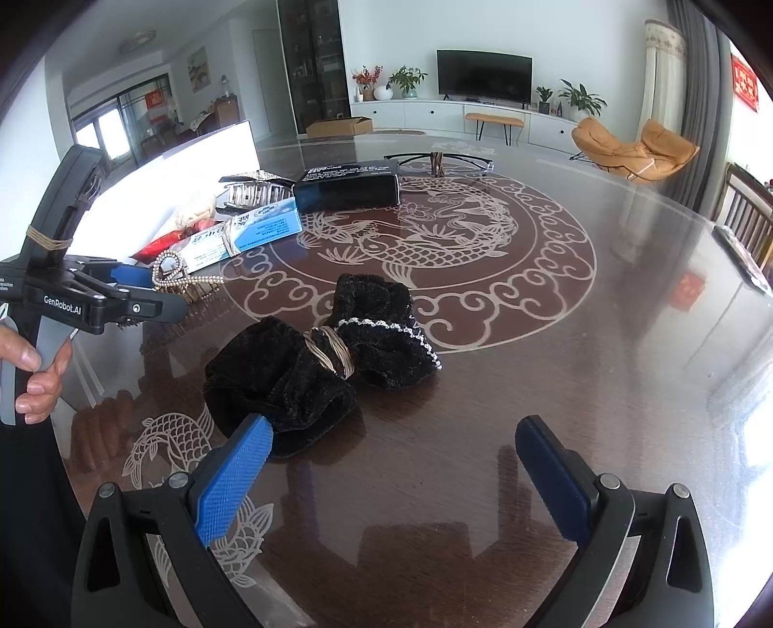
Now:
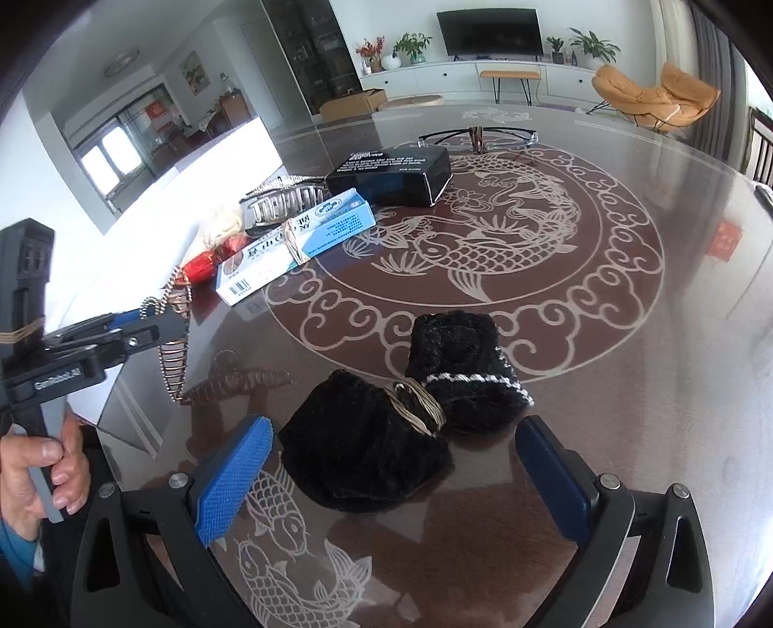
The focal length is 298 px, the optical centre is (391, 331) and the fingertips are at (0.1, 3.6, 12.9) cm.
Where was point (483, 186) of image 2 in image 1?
[432, 202]
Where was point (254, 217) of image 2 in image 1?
[227, 197]
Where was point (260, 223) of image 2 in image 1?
[231, 204]
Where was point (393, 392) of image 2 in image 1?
[308, 334]
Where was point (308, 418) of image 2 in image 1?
[232, 352]
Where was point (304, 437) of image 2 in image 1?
[225, 368]
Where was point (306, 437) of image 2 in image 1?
[227, 368]
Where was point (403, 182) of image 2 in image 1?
[359, 189]
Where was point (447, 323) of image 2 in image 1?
[363, 280]
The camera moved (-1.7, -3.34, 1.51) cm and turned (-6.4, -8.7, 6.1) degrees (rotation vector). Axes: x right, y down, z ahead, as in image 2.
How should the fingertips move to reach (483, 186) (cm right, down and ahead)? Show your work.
Match in image 1: (432, 202)
Lens distortion: too large to triangulate
Estimated depth ≈ 23.1 cm
Right of the camera ≈ 8.1 cm
Down from the camera ≈ -12.8 cm
From the fingertips = (right, down, depth) - fingertips = (8.1, -12.8, 23.1) - (0.1, 3.6, 12.9) = (8.0, -16.4, 10.2) cm
Is that point where the fingertips would close? no
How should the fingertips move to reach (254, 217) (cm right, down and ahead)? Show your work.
Match in image 1: (227, 197)
Lens distortion: too large to triangulate
Estimated depth ≈ 22.1 cm
Right of the camera ≈ -11.6 cm
Down from the camera ≈ -9.8 cm
From the fingertips = (right, down, depth) - fingertips = (-11.6, -9.8, 22.1) - (0.1, 3.6, 12.9) = (-11.7, -13.4, 9.2) cm
Is that point where the fingertips would close? no
